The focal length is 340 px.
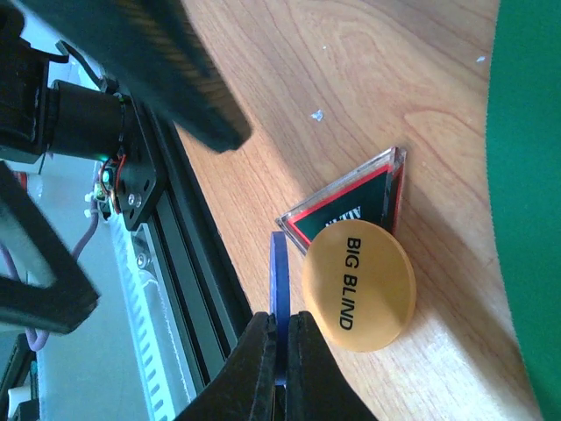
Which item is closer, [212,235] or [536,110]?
[536,110]

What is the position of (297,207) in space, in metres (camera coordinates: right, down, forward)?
(0.008, -0.001, 0.163)

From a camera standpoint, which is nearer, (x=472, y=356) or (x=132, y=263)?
(x=472, y=356)

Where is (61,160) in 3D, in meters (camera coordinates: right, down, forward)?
(-0.341, -0.076, 0.531)

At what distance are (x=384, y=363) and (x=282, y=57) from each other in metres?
0.16

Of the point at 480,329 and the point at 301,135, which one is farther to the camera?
the point at 301,135

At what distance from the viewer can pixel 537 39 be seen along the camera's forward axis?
4.01 inches

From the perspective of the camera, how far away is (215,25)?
0.792 ft

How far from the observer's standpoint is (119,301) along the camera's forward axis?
1.029 feet

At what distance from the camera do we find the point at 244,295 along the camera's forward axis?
0.20 m

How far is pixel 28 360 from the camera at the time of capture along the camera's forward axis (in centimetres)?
57.9

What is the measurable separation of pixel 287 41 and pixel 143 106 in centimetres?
17.4

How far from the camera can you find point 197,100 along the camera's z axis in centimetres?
6.7

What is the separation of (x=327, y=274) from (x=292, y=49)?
121 millimetres

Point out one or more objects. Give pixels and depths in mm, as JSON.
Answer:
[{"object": "orange chip", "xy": [357, 285], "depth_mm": 126}, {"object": "wood table", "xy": [351, 88], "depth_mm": 152}, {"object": "blue chip", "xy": [280, 272], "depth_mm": 93}, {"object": "red-edged triangle", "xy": [351, 205], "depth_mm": 142}, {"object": "blurred black bar", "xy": [149, 61], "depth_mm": 59}]

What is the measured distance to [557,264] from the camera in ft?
0.31

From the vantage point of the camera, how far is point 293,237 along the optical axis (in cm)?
16.4

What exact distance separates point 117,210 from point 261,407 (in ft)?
0.97
